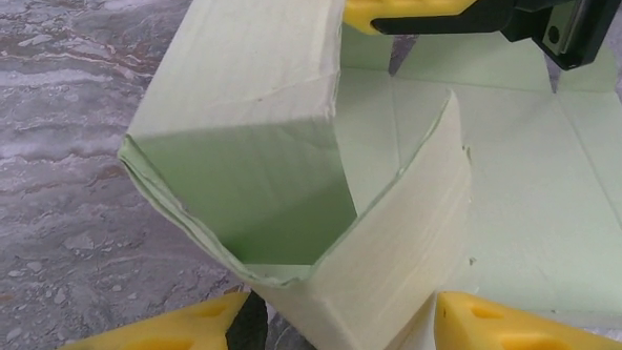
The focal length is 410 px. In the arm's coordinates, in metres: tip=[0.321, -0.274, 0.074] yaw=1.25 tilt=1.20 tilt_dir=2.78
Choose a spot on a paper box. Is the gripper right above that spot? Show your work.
Paper box: pixel (242, 106)
Where the gripper would land: (347, 314)
Error right in the image: about -0.023 m
Error up in the image: about 0.018 m
Image right, in the arm's axes = (cos(yaw), sin(yaw)) = (cos(1.25), sin(1.25)) = (0.315, 0.949)
Image up, in the arm's axes = (-sin(yaw), cos(yaw)) = (-0.949, 0.315)
Move = error right * image right + error up * image up = -0.023 * (0.315, 0.949) + 0.018 * (-0.949, 0.315) = (-0.024, -0.016) m
Target = tip + move = (0.321, -0.274) + (-0.024, -0.016) = (0.297, -0.290) m
Distance to move = sqrt((-0.024)^2 + (-0.016)^2) = 0.029 m
Lined up (within 0.02 m)? 0.029 >= 0.02, so no
